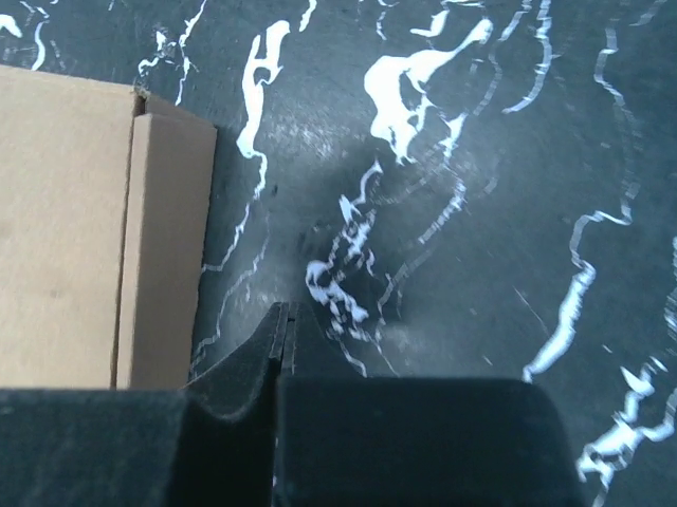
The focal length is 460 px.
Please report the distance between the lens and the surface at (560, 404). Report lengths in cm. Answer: Its depth is about 19.3 cm.
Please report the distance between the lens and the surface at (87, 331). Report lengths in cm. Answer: Its depth is about 14.0 cm.
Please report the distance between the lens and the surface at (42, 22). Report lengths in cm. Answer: Its depth is about 17.5 cm.
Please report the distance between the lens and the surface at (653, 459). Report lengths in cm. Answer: Its depth is about 19.6 cm.
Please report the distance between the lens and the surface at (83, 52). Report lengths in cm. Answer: Its depth is about 17.6 cm.
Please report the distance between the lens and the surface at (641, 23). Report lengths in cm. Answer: Its depth is about 16.7 cm.
